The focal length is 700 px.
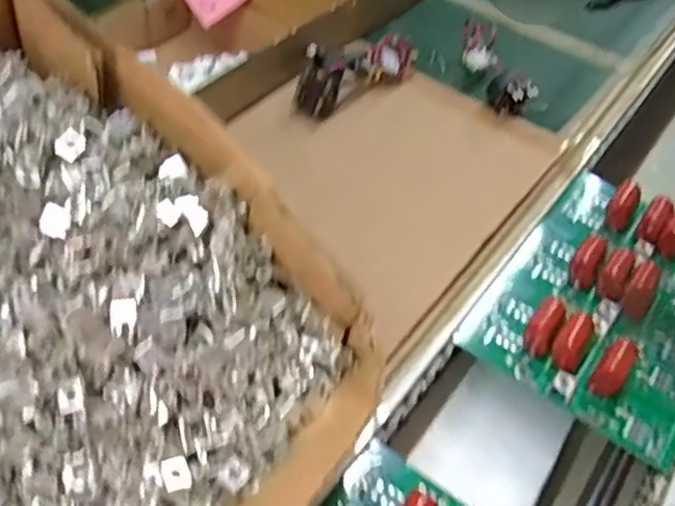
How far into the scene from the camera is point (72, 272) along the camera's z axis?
11.45 inches

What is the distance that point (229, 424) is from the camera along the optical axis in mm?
278

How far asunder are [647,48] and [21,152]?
0.510 m

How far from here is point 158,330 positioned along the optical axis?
283 mm

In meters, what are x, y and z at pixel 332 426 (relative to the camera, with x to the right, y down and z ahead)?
(-0.002, 0.070, 0.284)

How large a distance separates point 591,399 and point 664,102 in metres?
0.603

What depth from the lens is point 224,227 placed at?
0.320m

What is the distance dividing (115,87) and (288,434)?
19.1 cm

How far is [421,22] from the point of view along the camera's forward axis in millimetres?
620

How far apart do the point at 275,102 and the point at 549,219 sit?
20.5 cm

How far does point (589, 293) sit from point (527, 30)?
29.6cm

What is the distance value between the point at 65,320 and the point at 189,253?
0.064 m

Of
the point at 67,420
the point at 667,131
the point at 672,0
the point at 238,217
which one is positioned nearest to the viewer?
the point at 67,420

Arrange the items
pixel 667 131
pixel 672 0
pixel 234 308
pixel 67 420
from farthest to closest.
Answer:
1. pixel 667 131
2. pixel 672 0
3. pixel 234 308
4. pixel 67 420

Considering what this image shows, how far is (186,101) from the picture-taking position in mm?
330

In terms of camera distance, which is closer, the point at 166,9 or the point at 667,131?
the point at 166,9

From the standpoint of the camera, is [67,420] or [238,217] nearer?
[67,420]

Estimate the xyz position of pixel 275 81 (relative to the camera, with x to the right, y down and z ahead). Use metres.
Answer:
(-0.045, -0.122, 0.496)

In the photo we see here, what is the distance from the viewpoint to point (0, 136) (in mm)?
299

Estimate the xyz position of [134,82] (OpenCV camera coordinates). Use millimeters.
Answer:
(-98, -82, 335)

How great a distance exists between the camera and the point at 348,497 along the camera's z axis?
1.056 ft

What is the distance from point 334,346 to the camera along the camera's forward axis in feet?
0.990
